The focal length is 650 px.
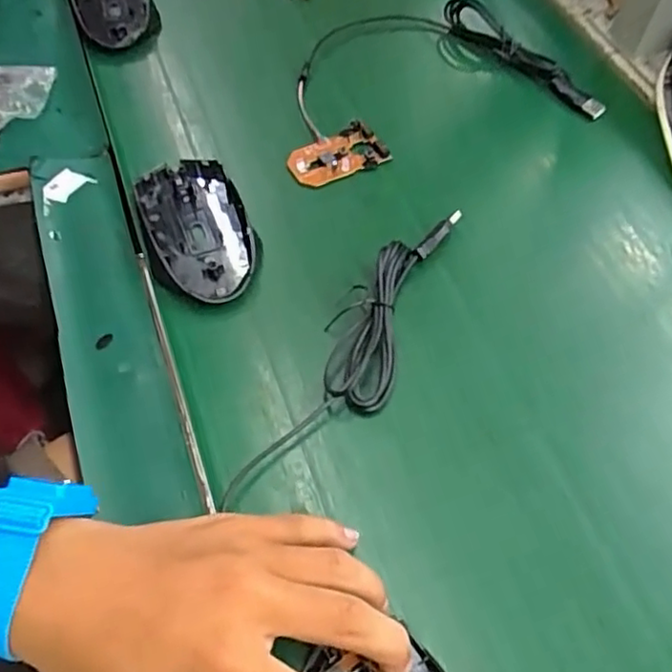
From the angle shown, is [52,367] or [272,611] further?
[52,367]

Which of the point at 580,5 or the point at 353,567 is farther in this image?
the point at 580,5

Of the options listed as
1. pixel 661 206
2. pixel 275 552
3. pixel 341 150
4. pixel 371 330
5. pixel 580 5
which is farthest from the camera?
pixel 580 5

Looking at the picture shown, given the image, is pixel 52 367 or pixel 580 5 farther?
pixel 52 367

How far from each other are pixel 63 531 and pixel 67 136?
0.295 metres

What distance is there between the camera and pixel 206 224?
41.5 centimetres

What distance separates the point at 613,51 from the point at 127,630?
560 mm

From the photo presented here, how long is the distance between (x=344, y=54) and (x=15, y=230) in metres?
0.298

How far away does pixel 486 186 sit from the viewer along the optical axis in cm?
62.7

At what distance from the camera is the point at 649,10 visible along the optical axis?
50.1 cm

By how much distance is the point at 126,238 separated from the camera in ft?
1.302

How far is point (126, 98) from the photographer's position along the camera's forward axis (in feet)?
1.565

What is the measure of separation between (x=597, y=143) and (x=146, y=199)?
0.375 metres

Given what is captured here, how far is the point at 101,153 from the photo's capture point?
1.417ft

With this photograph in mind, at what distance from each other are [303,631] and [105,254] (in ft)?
0.819

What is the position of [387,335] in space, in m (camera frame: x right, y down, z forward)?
(0.029, 0.000, 0.360)

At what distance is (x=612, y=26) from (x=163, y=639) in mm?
579

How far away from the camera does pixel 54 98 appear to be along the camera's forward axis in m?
0.463

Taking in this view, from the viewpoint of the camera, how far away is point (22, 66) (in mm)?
469

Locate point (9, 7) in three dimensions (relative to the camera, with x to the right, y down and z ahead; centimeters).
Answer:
(-26.5, -26.6, 53.3)

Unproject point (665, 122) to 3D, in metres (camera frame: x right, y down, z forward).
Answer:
(0.248, -0.160, 0.487)

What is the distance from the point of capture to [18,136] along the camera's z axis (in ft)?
1.444

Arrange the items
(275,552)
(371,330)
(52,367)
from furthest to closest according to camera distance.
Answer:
(52,367)
(371,330)
(275,552)
